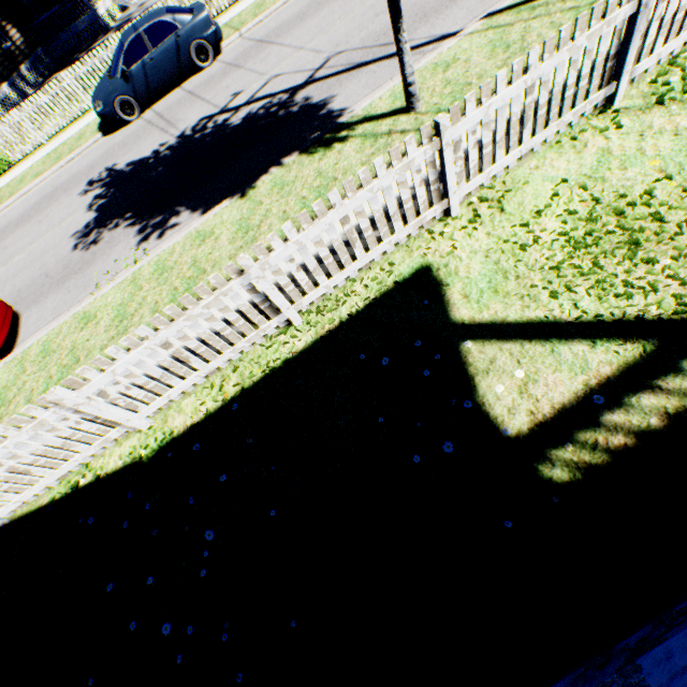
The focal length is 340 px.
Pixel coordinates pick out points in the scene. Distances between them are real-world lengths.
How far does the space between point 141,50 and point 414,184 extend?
11947mm

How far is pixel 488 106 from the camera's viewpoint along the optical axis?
3674 mm

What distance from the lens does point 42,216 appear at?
33.9 ft

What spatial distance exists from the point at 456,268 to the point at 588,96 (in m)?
2.73

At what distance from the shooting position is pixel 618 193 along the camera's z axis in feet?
12.5

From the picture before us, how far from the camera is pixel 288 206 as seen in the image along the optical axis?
19.1 ft

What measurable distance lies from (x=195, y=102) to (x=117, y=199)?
3962 millimetres

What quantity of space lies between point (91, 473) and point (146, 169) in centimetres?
802

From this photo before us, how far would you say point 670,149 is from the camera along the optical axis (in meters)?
3.88

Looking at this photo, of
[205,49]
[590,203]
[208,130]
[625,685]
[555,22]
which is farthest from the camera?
[205,49]

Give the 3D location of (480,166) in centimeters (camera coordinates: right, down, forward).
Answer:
(186, -240, 467)

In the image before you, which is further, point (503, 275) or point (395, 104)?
point (395, 104)

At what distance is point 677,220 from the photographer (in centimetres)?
345

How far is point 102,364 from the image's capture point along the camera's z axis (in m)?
3.76

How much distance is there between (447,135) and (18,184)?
16.2 m

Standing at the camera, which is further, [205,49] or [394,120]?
[205,49]

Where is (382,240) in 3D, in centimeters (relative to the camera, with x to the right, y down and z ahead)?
(50, -131, 438)

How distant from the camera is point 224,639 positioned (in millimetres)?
3078

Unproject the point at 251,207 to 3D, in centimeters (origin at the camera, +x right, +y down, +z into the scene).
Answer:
(-166, -246, 622)

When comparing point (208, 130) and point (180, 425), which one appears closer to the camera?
point (180, 425)

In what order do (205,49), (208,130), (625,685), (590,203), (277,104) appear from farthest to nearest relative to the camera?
(205,49) > (208,130) > (277,104) > (590,203) > (625,685)

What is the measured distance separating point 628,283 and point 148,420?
5.81m

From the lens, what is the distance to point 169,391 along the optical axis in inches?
177
